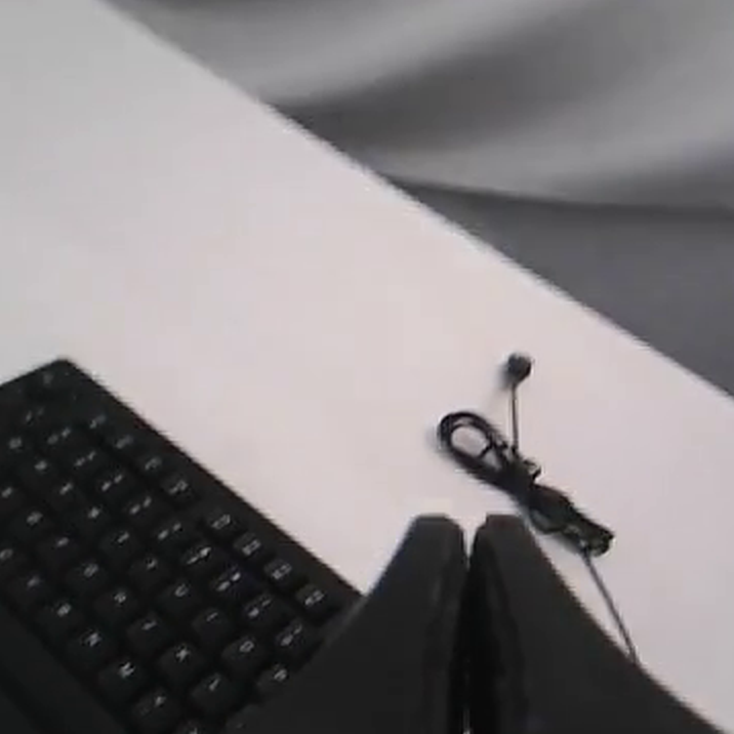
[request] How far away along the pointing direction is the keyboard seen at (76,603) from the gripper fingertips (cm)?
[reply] 24.5 centimetres.
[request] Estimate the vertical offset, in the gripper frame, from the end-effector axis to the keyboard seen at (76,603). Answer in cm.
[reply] Down 15.9 centimetres.
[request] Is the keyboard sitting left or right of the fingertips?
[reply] Left.
